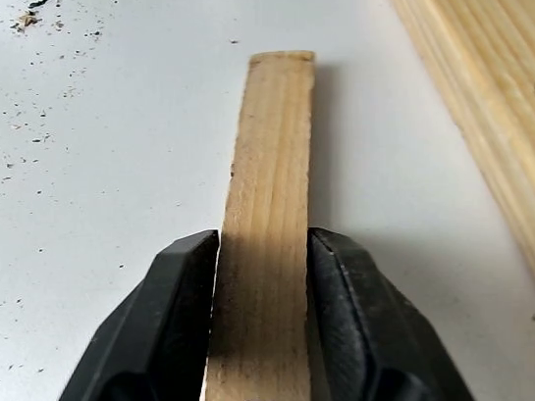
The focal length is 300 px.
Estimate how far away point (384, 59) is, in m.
0.137
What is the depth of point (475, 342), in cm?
8.9
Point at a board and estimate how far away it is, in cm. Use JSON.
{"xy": [258, 353], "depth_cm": 7.8}
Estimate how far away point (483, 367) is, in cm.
8.7
